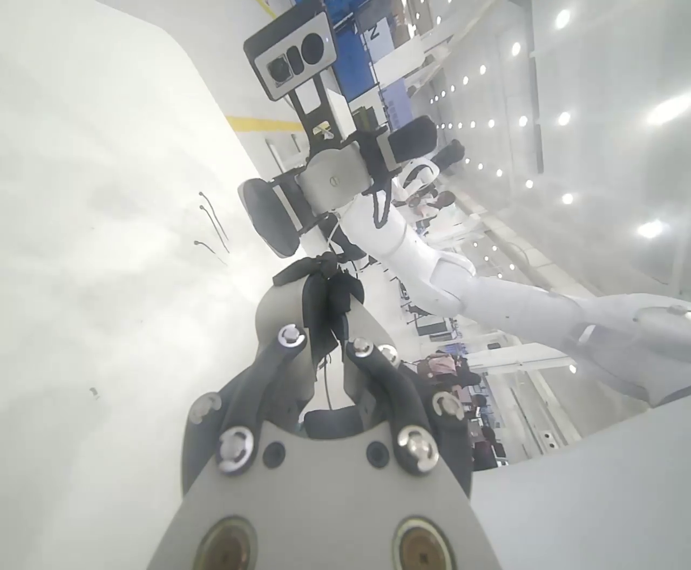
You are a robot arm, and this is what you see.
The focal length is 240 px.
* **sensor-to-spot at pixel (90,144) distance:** 0.3 m.
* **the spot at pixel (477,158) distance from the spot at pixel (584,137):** 2.3 m.
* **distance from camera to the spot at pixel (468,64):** 5.3 m.
